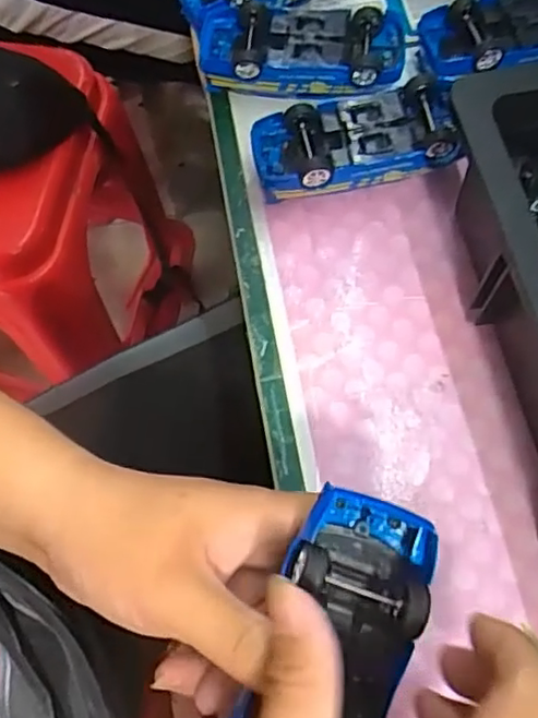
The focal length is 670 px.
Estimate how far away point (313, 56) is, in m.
0.423
